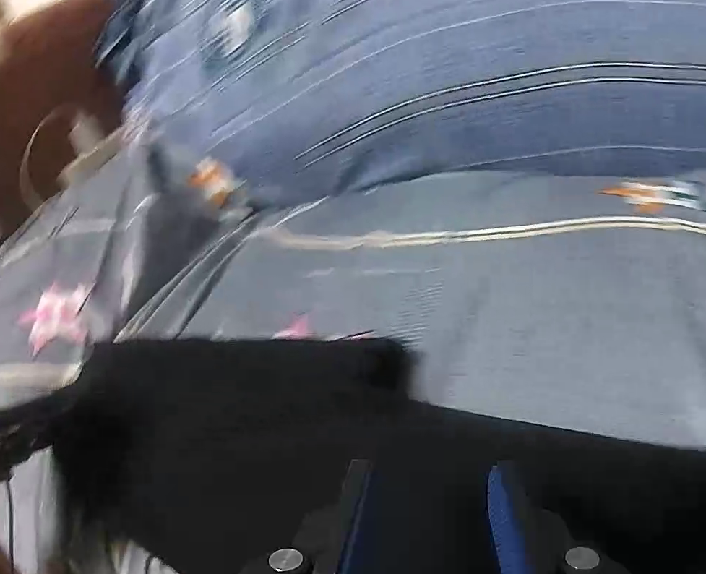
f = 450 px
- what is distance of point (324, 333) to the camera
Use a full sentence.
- The camera is separated from point (324, 333) by 28.8 cm.
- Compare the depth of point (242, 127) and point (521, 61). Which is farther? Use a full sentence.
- Between point (242, 127) and point (521, 61), the greater distance from the camera belongs to point (242, 127).
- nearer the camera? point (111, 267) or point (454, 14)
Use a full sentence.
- Comparing point (111, 267) and point (454, 14), the smaller distance from the camera belongs to point (454, 14).
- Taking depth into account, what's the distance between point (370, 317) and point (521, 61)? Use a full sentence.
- The Euclidean distance from point (370, 317) to point (521, 61) measures 30.0 cm.
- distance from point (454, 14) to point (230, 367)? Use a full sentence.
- The Euclidean distance from point (454, 14) to point (230, 367) measures 39.2 cm.
